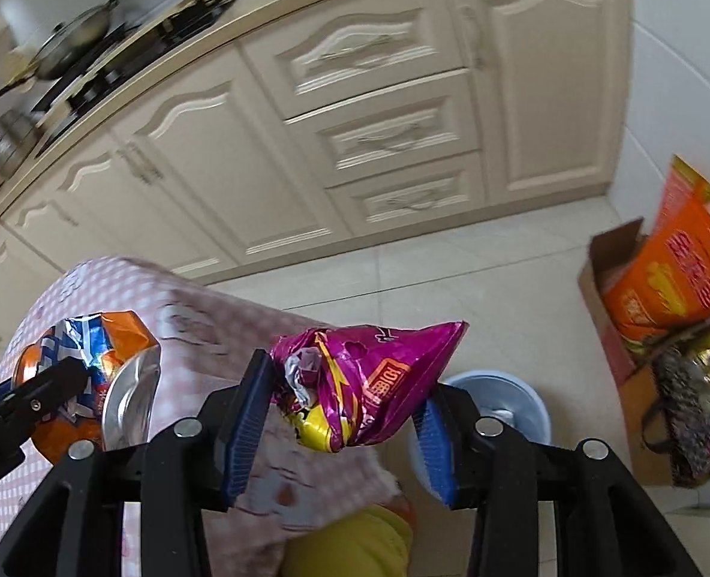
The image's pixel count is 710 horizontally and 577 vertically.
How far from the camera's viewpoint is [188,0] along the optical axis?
0.591 meters

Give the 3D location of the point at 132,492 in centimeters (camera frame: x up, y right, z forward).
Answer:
(-4.7, -4.9, 6.3)

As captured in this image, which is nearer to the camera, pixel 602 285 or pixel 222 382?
pixel 222 382

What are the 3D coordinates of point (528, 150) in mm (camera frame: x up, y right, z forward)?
(334, 435, 805)

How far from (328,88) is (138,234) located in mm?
787

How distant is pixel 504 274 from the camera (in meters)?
0.965

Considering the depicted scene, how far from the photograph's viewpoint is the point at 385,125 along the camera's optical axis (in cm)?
75.3

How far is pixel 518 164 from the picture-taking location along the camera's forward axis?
845 millimetres

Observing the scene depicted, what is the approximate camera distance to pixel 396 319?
1019mm

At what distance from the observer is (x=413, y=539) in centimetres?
71.2

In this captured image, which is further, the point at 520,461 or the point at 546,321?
the point at 546,321

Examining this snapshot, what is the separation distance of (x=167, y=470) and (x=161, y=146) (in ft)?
2.952

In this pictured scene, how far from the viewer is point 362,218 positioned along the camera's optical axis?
1025 mm

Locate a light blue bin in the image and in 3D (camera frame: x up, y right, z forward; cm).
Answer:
(505, 399), at (-22.9, 30.6, 69.0)

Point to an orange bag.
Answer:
(667, 279)

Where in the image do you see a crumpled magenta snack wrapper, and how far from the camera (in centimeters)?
(367, 381), 9.6 centimeters

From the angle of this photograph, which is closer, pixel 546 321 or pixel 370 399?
pixel 370 399

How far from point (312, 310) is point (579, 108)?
0.932 m

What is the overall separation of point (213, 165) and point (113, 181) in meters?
0.321

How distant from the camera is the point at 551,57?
1.888 ft
